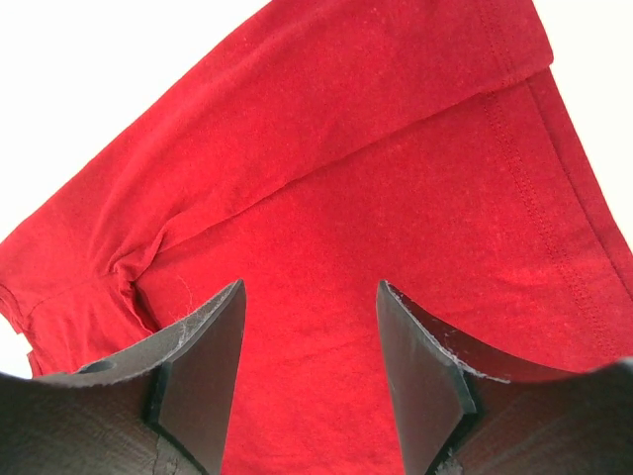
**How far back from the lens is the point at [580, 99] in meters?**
0.207 m.

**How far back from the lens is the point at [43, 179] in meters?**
0.415 m.

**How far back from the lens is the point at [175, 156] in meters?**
0.321 m.

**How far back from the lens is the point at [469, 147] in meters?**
0.232 m.

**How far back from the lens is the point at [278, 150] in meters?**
0.282 m.

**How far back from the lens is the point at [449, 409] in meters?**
0.071 m.

